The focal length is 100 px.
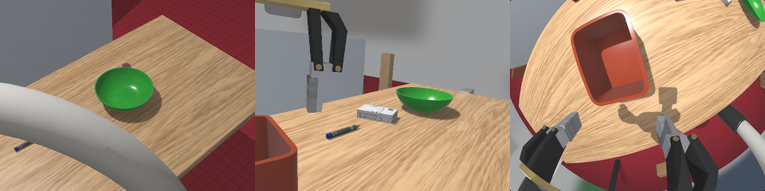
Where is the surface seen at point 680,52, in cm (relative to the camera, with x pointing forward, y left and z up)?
(18.3, -9.0, 9.2)

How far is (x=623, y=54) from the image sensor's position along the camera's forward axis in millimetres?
189

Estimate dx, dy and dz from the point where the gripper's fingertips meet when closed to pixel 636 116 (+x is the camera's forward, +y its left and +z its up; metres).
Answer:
(0.149, -0.020, -0.025)

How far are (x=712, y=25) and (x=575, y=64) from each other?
0.35m

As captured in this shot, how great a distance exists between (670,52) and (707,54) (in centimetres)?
9.6

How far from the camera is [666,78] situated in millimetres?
207

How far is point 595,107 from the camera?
0.24 meters

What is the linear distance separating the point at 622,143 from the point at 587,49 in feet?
0.93

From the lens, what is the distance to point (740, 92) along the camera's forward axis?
20.2 centimetres

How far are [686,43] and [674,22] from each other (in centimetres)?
5.3

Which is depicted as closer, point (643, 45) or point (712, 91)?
point (643, 45)

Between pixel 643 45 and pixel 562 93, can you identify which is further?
pixel 562 93

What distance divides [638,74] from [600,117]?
157mm

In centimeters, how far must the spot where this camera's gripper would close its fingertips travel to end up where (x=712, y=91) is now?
25.2

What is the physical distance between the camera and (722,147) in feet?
4.61

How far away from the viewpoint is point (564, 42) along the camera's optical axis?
18.0cm

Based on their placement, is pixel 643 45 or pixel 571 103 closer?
pixel 643 45

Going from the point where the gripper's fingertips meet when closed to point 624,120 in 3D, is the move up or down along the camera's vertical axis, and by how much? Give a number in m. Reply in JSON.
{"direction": "down", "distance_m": 0.039}

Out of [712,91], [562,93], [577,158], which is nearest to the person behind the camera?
[712,91]

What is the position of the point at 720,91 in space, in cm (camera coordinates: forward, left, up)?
(20.8, -23.2, 1.0)

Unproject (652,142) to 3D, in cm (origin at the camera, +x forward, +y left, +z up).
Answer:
(28.5, -4.6, -14.8)

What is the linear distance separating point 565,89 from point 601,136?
0.604 ft

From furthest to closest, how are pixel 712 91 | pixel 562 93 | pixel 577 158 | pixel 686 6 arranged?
pixel 577 158
pixel 562 93
pixel 712 91
pixel 686 6

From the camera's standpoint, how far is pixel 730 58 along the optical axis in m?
0.17

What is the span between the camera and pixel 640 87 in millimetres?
158

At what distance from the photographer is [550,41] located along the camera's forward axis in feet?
0.57

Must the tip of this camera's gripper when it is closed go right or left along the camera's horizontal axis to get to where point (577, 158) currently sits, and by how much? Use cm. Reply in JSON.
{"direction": "left", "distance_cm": 29.8}
